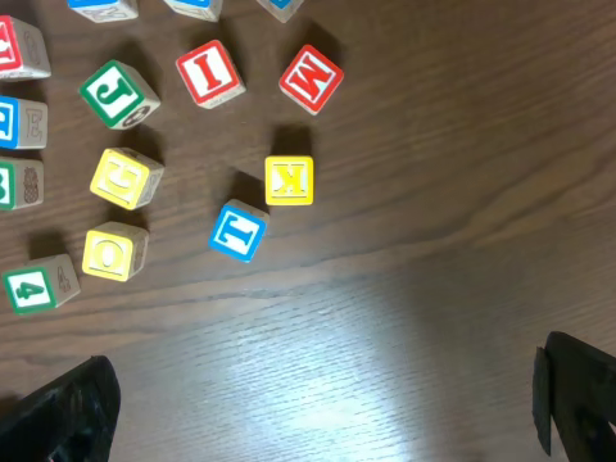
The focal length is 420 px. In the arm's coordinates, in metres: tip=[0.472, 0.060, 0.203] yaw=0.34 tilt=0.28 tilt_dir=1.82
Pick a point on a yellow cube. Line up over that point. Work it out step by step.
Yellow cube: at (290, 171)
Spot straight below the gripper: (310, 234)
Gap right in the image ≈ -0.012 m
Gap up in the image ≈ 0.046 m
Image right, in the arm's axes = (cos(yaw), sin(yaw)) = (cos(0.34), sin(0.34)) = (0.943, 0.333)
Image up, in the arm's axes = (-sin(yaw), cos(yaw)) = (-0.333, 0.943)
Move = gap right × image right + gap up × image up = -0.012 × (0.943, 0.333) + 0.046 × (-0.333, 0.943) = (-0.027, 0.039) m
New position = tip + move = (0.472, 0.060) + (-0.027, 0.039) = (0.445, 0.099) m
Distance to move = √((-0.027)² + 0.039²) = 0.047 m
Lined up already (within 0.02 m)? 0.047 ≥ 0.02, so no
